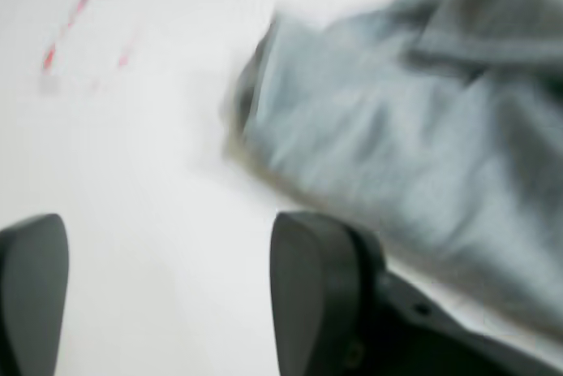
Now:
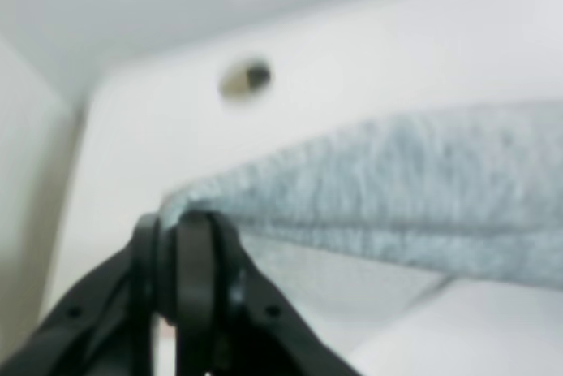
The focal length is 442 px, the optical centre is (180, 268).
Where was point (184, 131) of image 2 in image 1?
out of view
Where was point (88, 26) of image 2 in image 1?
out of view
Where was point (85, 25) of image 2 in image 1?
out of view
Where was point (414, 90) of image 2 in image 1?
out of view
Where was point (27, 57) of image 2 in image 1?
out of view
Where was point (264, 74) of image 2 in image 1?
out of view
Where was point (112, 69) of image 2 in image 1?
out of view
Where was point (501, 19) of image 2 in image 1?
out of view
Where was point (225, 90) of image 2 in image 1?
out of view
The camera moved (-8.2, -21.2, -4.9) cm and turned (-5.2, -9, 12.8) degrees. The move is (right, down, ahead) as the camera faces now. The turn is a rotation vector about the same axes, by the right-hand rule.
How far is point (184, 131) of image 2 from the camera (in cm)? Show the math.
In image 1: out of view, so can't triangulate
Estimated depth ~ 51.8 cm
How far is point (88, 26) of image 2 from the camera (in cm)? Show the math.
In image 1: out of view, so can't triangulate
Estimated depth ~ 55.8 cm
